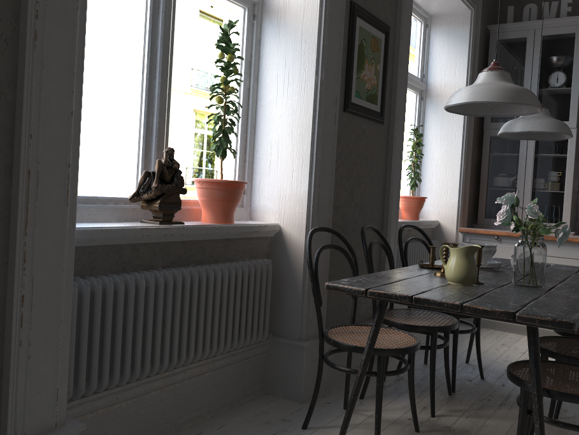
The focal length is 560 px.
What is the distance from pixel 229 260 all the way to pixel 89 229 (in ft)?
2.83

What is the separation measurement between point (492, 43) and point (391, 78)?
215 centimetres

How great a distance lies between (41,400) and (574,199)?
4.68 metres

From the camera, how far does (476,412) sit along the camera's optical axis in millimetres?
2894

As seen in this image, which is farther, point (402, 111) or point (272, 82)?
point (402, 111)

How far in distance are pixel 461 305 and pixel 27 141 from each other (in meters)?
1.46

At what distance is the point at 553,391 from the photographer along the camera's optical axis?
6.34 ft

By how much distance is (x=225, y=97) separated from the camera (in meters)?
2.65

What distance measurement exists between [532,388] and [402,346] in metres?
0.61

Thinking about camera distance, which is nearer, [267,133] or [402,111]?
[267,133]

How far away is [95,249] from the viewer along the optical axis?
6.92 feet

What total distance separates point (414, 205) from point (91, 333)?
3218 millimetres

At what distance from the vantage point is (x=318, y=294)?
2.56 m

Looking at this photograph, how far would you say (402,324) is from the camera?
9.36 feet

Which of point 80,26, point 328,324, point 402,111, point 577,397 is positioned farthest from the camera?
point 402,111

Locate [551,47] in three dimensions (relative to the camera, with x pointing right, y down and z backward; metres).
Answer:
(2.34, -1.51, -4.94)

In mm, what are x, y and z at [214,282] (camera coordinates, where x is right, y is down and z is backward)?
(-338, 291, -2557)

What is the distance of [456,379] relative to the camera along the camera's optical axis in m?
3.42

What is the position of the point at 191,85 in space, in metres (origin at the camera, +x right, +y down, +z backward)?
(-1.33, -1.79, -7.66)

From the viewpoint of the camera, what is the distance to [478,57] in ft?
16.6

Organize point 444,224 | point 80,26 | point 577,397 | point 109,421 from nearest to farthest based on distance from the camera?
point 80,26 < point 577,397 < point 109,421 < point 444,224

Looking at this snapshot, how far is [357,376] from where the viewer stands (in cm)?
226

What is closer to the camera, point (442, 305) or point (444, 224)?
point (442, 305)
